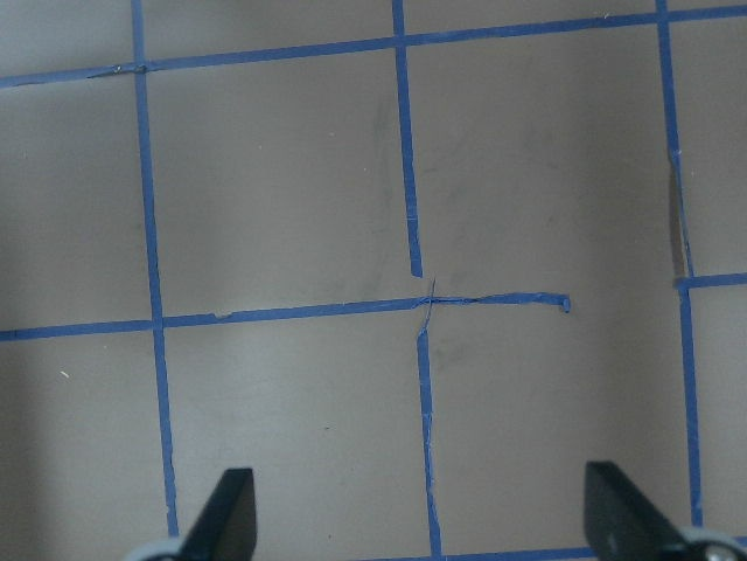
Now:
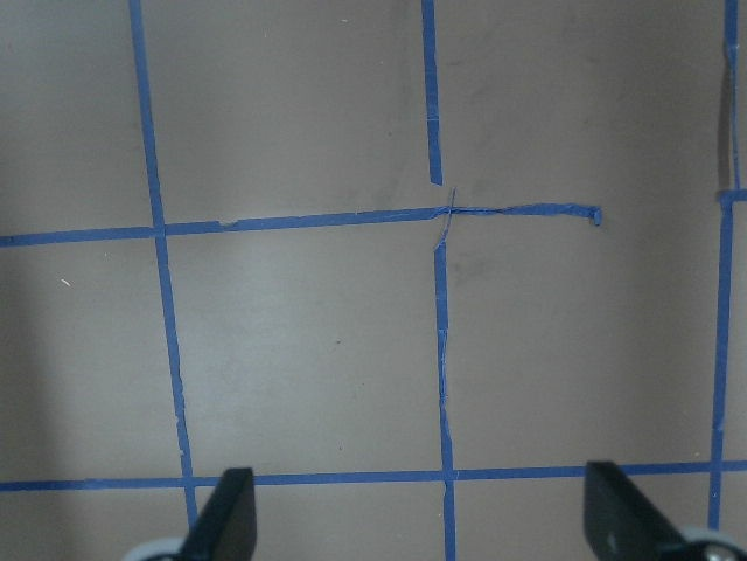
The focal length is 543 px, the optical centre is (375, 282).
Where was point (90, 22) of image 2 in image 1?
[101, 137]
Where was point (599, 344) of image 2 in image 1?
[577, 424]
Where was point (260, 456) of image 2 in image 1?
hidden
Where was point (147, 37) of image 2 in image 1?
[153, 150]
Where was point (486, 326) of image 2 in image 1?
[468, 410]
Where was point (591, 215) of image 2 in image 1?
[560, 303]
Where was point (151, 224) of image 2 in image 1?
[150, 318]
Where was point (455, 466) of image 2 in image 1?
[444, 552]
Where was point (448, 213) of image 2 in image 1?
[429, 303]
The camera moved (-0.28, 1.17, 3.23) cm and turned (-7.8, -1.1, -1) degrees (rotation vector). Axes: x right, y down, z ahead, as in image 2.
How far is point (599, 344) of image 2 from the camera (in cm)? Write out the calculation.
In image 1: (577, 424)
Lens distortion: small
Corrected for the turn = (577, 424) rotated by (7.8, 1.1, 1) degrees = (582, 351)
Parallax in x = 582 - 599 = -17 px
Pixels from centre = 582 - 375 = 207 px
Depth = (focal length * move right - pixels from centre * move ahead) / parallax = (543 * (-0.28) - 207 * 3.23) / (-17) = (-152.04 - 668.61) / (-17) = -820.65 / (-17) = 48.3 cm
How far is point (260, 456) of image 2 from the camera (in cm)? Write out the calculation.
In image 1: hidden, so can't triangulate
Estimated depth ~ 52.0 cm
